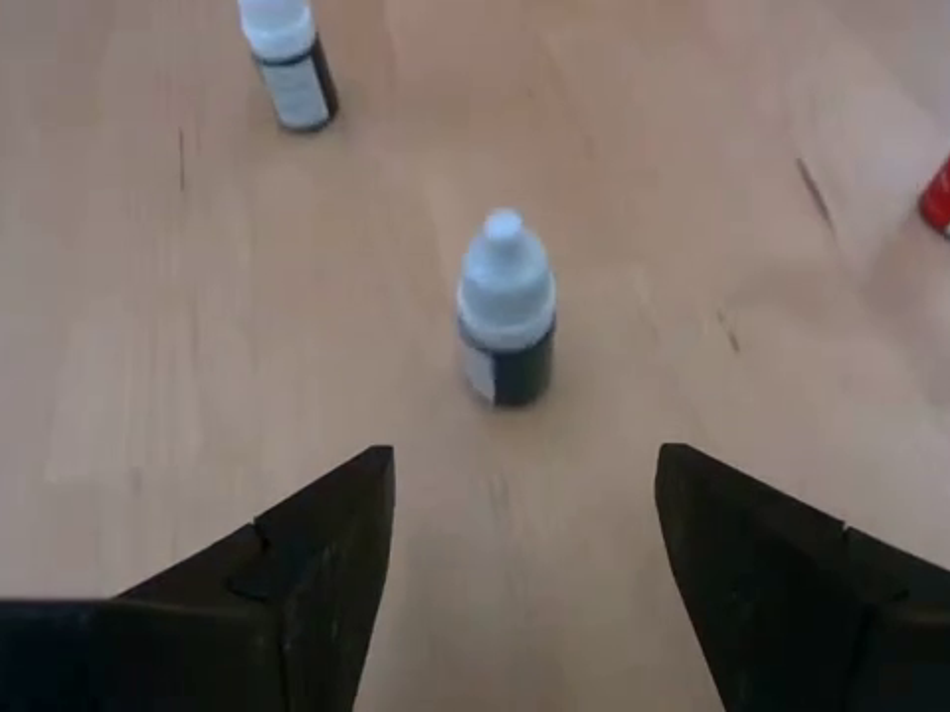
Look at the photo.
Input: How far is the pale cap at [505, 315] beyond where the jaws currently end, along the gripper axis? Round it. Tell me briefly.
Output: Still 1 cm.
